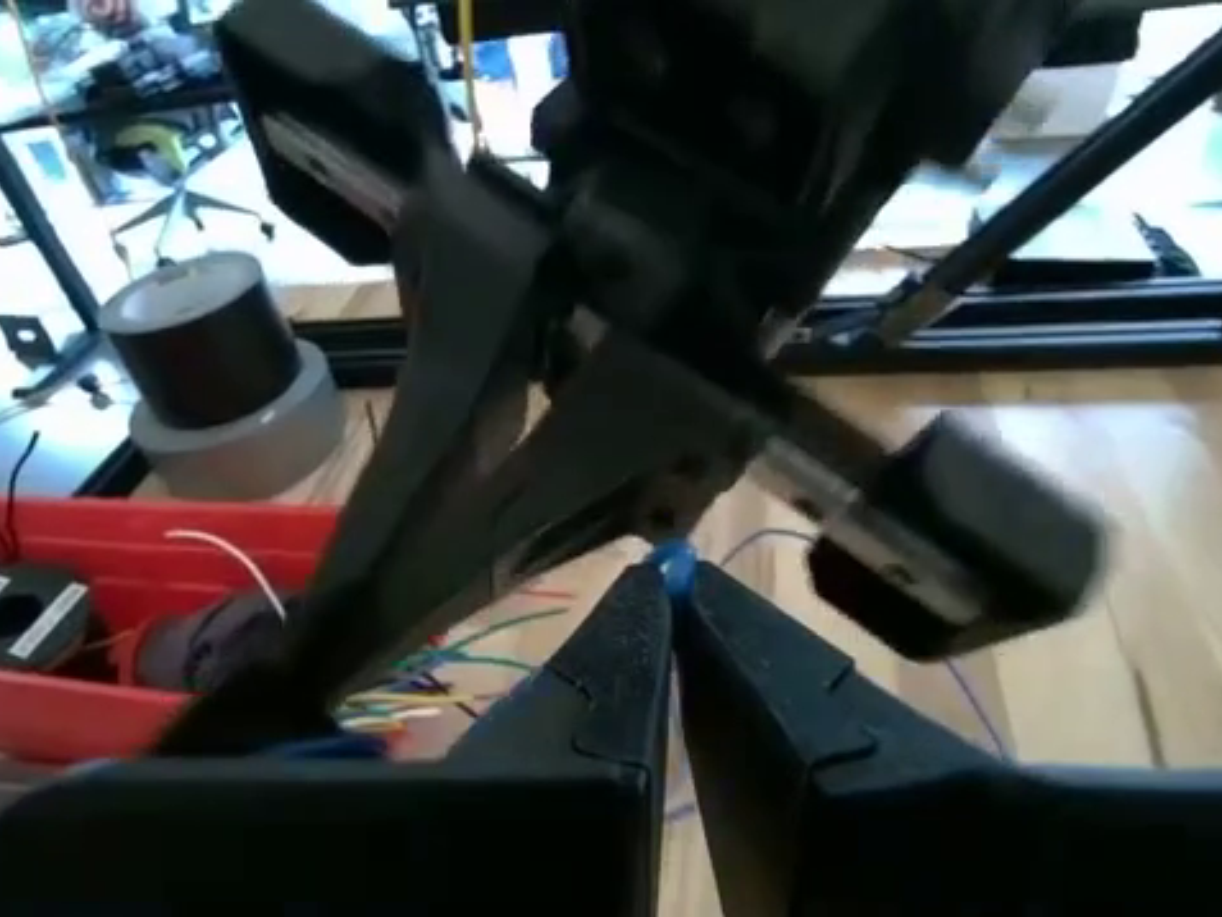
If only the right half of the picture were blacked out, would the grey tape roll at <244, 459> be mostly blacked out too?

no

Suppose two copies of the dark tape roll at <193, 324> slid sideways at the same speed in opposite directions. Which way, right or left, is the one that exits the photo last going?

right

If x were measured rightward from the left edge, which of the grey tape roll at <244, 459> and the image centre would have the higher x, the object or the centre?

the centre

